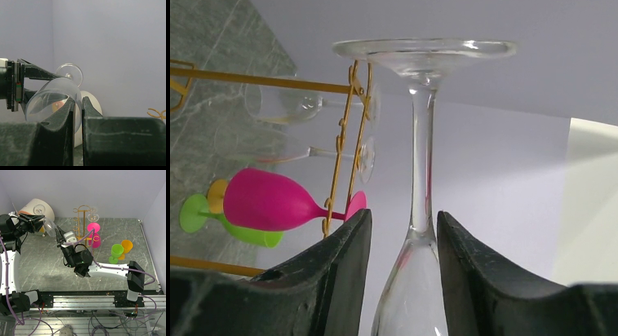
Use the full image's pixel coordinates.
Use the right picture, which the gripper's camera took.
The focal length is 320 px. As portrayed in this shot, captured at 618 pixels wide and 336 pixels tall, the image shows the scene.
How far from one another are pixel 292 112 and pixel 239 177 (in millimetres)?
113

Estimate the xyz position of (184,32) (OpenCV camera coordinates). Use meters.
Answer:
(-0.346, -0.224, 0.541)

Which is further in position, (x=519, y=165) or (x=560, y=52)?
(x=519, y=165)

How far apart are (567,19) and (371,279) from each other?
77.9 cm

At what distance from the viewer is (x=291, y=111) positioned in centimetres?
45.7

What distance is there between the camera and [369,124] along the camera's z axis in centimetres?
43.1

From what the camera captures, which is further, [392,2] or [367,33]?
[367,33]

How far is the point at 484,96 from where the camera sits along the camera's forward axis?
0.934 metres

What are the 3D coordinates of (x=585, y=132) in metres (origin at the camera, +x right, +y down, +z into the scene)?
(0.615, -0.114, 0.996)

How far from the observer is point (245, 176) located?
1.398ft

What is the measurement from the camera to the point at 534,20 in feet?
1.962

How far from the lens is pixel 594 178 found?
3.193ft

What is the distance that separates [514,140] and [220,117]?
0.793 meters

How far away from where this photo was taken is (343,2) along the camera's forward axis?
65.9 cm

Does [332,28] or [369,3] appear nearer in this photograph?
[369,3]

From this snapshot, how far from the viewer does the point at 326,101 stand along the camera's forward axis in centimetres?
45.5

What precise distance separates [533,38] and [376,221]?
617 mm
